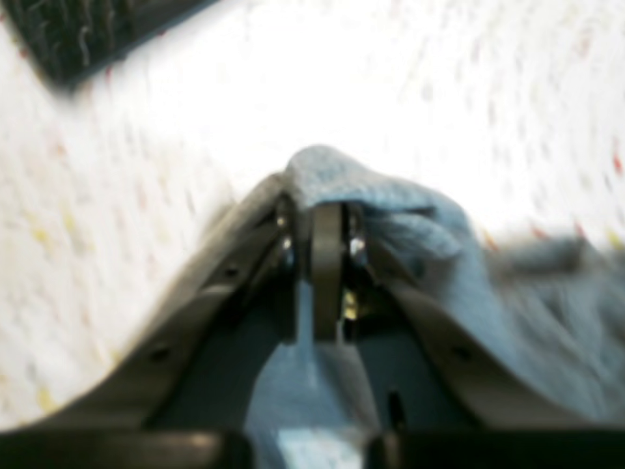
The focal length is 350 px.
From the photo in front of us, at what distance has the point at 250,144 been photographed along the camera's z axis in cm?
29.3

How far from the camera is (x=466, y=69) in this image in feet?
1.001

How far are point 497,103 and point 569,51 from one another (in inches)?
3.21

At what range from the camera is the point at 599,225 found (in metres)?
0.284

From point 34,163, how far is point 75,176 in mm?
37

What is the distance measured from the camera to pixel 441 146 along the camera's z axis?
29.4 centimetres

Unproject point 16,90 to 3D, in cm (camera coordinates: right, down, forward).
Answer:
(-24.9, -12.1, 29.6)

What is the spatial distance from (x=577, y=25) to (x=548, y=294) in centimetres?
24.5

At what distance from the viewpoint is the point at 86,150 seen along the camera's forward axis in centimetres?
29.2

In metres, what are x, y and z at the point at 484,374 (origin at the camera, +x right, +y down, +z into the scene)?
(0.028, 0.023, 0.058)

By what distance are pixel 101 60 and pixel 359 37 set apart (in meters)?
0.221

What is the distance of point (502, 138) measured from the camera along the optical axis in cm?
29.4

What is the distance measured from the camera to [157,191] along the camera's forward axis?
0.286m

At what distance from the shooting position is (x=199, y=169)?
0.289 metres

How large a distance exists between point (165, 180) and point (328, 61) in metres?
0.171

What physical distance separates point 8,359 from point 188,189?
0.184 meters

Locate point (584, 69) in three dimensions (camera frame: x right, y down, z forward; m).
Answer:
(0.235, -0.143, 0.302)

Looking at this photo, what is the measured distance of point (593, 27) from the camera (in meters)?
0.308
